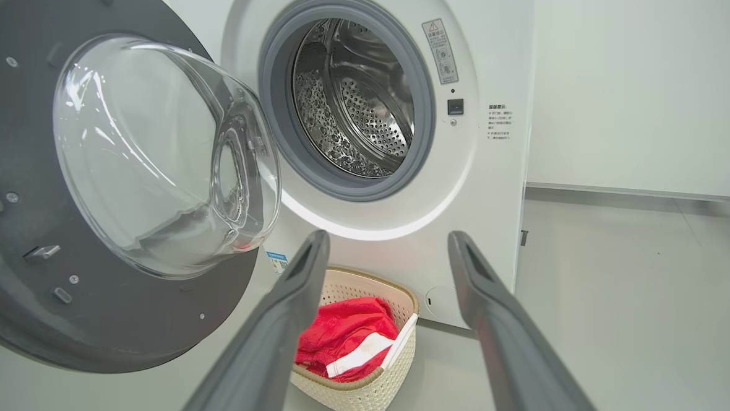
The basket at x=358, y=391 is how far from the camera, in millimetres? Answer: 458 millimetres.
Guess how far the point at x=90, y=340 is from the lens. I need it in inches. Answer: 11.2 inches.
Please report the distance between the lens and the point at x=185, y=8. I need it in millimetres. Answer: 537 millimetres.
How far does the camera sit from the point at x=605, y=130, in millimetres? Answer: 904 millimetres.
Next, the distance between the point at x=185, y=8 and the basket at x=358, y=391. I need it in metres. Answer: 0.697 metres.
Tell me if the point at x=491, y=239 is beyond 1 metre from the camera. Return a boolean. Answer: False
